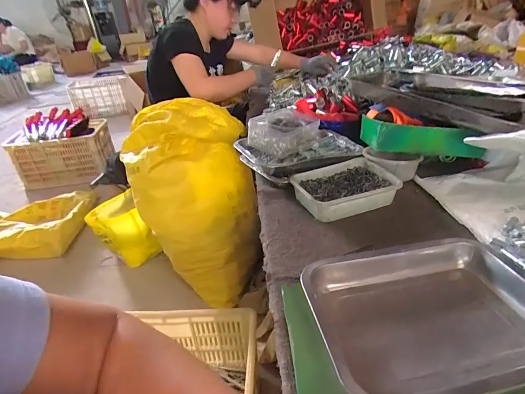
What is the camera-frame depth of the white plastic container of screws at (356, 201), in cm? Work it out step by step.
Edges: (299, 202), (396, 176)
True size parallel to the image plane ≈ 18.6 cm
Size in pixels = √((396 - 299)² + (202 - 176)²) = 100 px
Focal length ≈ 320 px
Depth = focal length · true size / size in pixels = 320 · 18.6 / 100 = 59.5 cm
